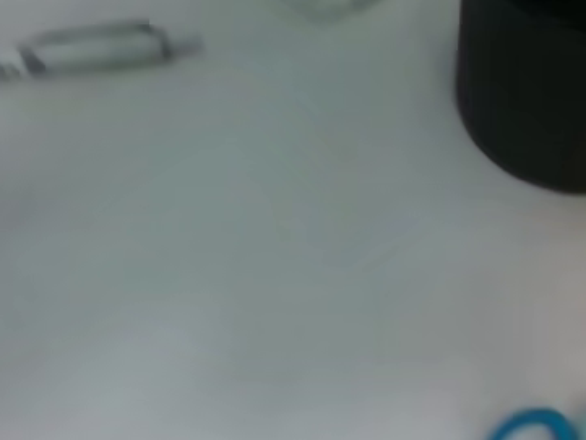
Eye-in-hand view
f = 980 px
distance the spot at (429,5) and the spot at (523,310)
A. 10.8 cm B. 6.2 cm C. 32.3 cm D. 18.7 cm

A

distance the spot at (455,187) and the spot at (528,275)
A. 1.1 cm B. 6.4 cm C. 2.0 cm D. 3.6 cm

D

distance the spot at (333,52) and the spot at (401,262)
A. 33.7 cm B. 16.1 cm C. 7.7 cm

C

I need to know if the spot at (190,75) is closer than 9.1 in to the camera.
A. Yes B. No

B

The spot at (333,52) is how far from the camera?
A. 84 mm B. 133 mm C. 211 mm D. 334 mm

D

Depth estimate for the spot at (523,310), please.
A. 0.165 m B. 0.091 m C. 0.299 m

C

